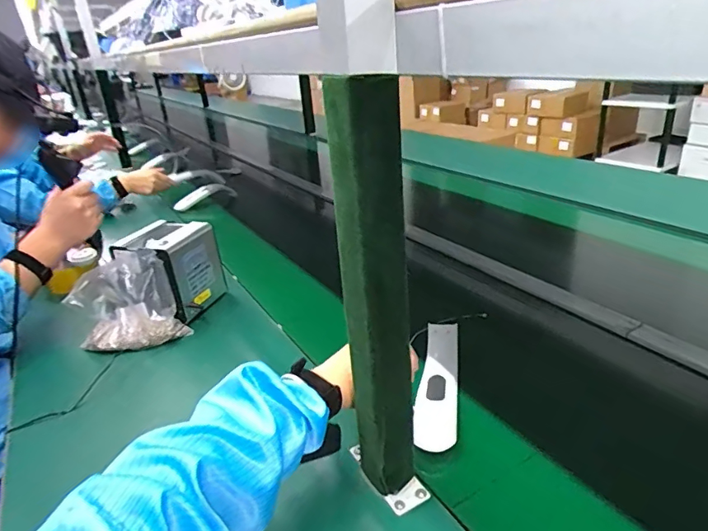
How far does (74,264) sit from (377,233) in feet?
2.64

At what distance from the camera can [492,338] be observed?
2.223 ft

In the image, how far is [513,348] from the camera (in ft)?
2.22

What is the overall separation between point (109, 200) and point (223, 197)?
32.6 cm

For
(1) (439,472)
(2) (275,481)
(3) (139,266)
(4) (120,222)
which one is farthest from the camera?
(4) (120,222)

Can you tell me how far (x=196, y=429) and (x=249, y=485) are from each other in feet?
0.19

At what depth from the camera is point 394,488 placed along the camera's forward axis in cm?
48.9

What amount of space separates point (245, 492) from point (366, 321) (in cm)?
16.2

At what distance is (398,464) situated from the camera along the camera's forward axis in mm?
481

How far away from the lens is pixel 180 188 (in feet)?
5.27

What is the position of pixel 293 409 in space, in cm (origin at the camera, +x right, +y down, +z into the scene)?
(-5.3, 12.6, 42.5)

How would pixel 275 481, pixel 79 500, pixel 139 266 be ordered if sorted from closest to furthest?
1. pixel 79 500
2. pixel 275 481
3. pixel 139 266

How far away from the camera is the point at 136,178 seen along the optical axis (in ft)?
4.55

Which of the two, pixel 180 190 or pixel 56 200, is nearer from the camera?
pixel 56 200

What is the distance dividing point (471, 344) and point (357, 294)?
313 mm

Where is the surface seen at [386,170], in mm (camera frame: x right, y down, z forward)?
(25, -73, 370)

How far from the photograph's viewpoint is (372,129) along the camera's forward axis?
35.3 cm

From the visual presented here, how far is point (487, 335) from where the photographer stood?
68.0 cm

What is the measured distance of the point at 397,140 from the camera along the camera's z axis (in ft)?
1.20

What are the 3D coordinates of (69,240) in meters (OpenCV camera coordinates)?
(-0.505, -0.045, 0.860)

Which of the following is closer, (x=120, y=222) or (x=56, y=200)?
(x=56, y=200)

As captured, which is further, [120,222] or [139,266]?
[120,222]

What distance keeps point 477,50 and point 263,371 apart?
302 millimetres
